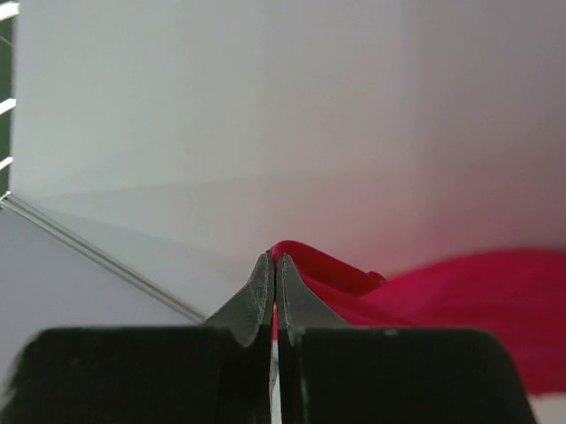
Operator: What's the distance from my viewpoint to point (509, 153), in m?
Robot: Approximately 0.406 metres.
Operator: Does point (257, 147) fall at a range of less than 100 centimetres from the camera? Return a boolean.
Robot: true
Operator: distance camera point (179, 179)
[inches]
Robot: 25.1 inches, roughly.
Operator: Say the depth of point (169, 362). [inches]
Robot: Somewhere near 1.3 inches.
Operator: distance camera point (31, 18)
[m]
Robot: Somewhere near 0.489 metres.
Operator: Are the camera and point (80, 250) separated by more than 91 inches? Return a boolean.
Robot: false
